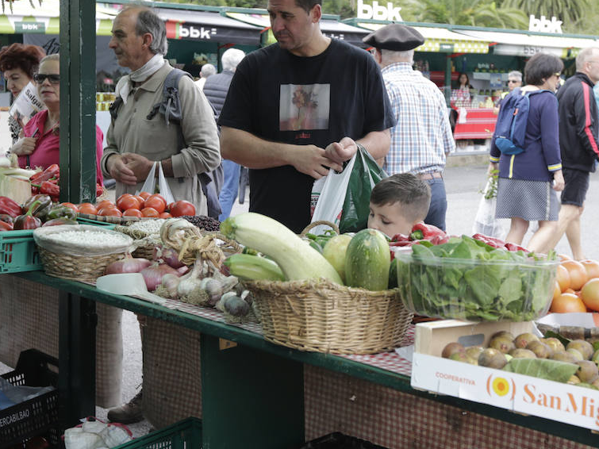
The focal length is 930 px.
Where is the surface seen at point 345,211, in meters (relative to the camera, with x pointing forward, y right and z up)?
(3.39, 0.17, 0.05)

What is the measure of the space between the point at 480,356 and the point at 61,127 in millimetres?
2478

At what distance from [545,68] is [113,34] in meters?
3.73

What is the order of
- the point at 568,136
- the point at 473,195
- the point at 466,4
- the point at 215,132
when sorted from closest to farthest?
1. the point at 215,132
2. the point at 568,136
3. the point at 473,195
4. the point at 466,4

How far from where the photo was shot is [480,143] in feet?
73.9

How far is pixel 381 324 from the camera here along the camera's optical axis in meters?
2.35

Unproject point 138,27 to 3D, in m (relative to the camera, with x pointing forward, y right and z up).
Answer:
(4.67, -0.81, 0.99)

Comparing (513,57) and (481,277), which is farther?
(513,57)

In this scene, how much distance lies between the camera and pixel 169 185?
4755 millimetres

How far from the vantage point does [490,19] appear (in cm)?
5051

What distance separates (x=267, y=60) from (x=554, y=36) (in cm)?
2189

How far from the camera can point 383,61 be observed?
21.0 feet

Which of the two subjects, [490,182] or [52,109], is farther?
[490,182]

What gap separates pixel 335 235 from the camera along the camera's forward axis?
9.17 ft

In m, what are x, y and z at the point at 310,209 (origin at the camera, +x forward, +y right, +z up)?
(3.99, 0.05, 0.06)

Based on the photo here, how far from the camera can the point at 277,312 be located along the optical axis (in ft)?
7.69

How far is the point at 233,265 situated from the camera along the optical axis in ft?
8.01

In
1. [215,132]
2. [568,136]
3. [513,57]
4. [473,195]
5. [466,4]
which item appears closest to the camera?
[215,132]

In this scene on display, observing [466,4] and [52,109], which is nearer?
[52,109]

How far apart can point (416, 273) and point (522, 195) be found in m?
5.39

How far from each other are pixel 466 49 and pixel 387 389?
18860 mm

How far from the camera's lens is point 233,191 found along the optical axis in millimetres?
10538

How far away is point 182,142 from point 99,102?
919cm
